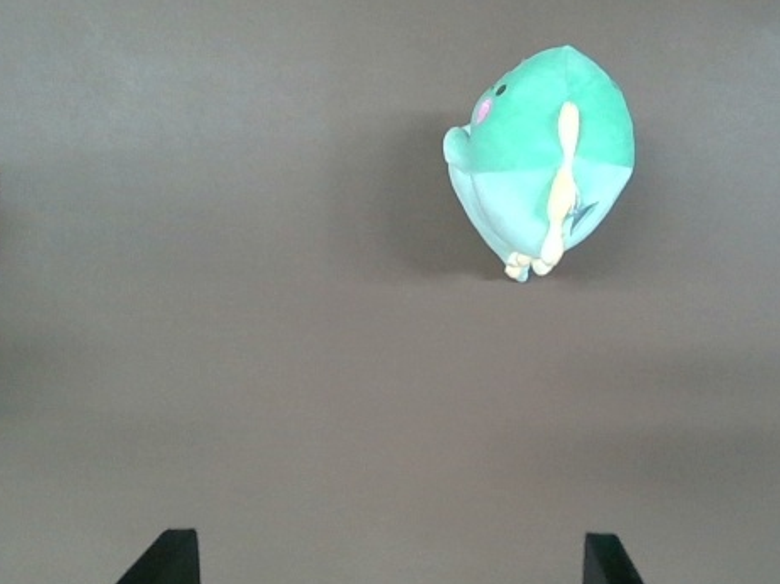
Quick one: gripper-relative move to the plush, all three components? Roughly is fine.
7 cm to the right; 12 cm up; 23 cm forward
